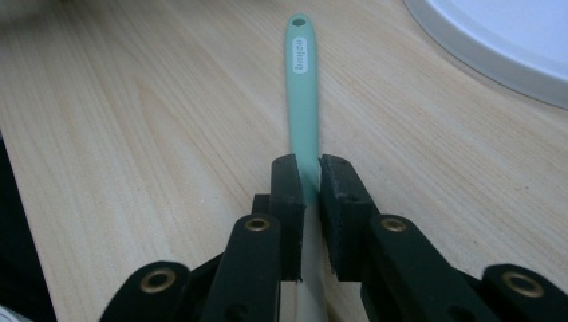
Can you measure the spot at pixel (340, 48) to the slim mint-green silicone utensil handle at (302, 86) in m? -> 0.037 m
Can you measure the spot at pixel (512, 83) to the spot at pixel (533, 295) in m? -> 0.110 m
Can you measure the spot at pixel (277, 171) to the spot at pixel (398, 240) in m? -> 0.039 m
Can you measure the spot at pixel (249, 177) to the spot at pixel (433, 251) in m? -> 0.077 m
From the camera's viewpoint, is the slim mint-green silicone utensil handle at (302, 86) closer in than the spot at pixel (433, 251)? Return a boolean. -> false
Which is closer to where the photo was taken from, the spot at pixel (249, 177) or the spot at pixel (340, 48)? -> the spot at pixel (249, 177)
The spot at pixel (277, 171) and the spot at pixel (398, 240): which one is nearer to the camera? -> the spot at pixel (398, 240)
